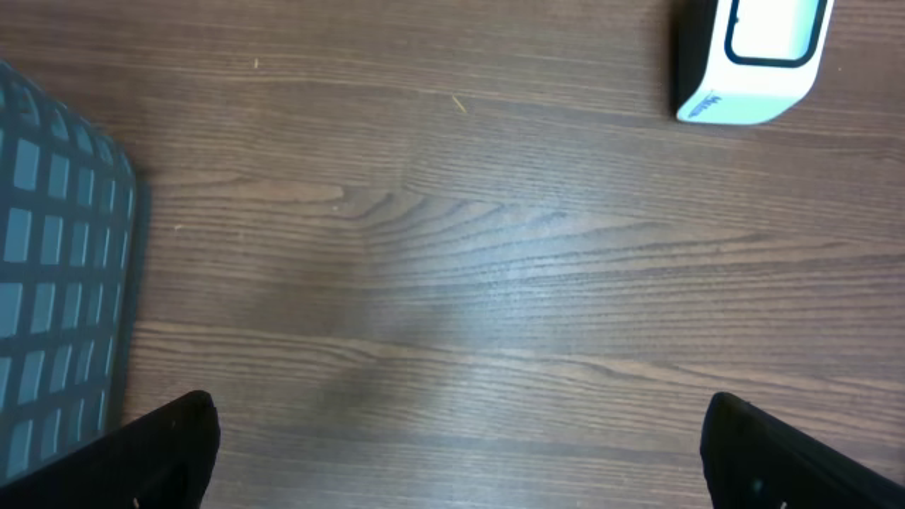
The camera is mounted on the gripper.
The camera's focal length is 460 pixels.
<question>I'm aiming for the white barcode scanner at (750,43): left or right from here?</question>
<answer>The answer is right.</answer>
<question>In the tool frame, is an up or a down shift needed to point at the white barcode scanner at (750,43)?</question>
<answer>It's up in the gripper's frame.</answer>
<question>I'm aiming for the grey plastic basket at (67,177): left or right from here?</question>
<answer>The answer is left.</answer>
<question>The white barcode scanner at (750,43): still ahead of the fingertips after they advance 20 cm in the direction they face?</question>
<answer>yes</answer>
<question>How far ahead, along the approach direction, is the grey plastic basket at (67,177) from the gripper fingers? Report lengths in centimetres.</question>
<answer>Roughly 18.7 cm ahead of the tips.</answer>
